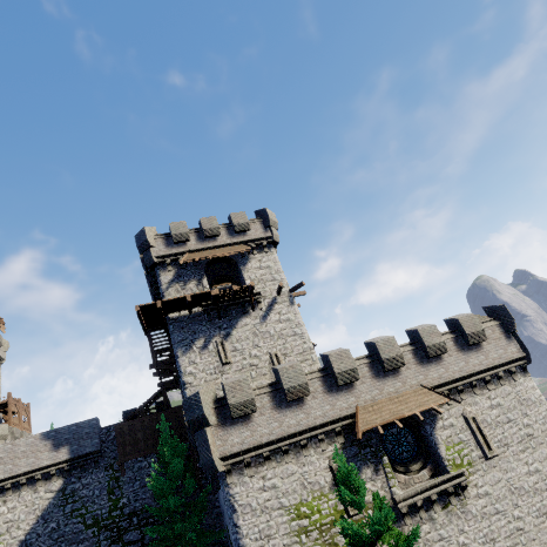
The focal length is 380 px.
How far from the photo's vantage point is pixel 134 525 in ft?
86.5

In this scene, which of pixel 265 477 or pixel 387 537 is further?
pixel 265 477

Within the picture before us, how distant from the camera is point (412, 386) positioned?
68.8ft

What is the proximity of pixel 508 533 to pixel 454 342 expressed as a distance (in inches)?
397

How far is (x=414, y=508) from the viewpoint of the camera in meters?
17.9

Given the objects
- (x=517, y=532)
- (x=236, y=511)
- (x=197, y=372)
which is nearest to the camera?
(x=236, y=511)

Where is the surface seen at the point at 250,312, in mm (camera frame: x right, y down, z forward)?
(-1761, 3140, 28480)

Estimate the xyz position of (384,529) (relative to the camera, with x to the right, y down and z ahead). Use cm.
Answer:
(416, 968, 1344)

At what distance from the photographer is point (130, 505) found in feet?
88.6

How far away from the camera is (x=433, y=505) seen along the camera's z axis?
17955 mm

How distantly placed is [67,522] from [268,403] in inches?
771

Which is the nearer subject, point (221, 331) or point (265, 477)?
point (265, 477)

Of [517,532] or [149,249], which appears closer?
[517,532]

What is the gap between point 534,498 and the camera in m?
19.0

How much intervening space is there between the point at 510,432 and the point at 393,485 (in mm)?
7980

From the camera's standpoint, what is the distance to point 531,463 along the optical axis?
20003mm

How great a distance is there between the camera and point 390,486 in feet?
59.7

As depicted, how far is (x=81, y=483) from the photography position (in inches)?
1076

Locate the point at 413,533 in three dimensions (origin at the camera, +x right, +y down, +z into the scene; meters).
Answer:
(5.31, 9.91, 13.57)

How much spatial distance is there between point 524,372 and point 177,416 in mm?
25591

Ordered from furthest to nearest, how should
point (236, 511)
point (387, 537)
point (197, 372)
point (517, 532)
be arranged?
point (197, 372)
point (517, 532)
point (236, 511)
point (387, 537)

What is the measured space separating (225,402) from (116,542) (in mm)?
16874

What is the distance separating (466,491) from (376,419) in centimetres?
583
